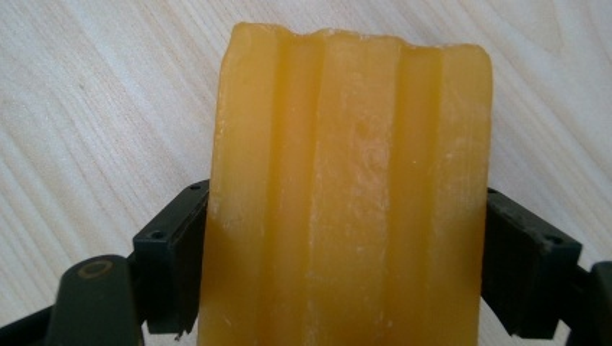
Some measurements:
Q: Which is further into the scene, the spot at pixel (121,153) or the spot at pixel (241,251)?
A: The spot at pixel (121,153).
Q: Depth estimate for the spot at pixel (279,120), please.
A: 72 millimetres.
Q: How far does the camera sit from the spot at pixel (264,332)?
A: 70 millimetres.
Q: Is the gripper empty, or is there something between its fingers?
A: Something is between its fingers
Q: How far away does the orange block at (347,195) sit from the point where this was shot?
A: 70 millimetres.
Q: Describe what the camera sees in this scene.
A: A yellow-orange, waxy-looking block with grooves running along its length fills the middle of the view. Black gripper fingers are on its left and right sides. Behind it is a pale surface with a wood-grain pattern.
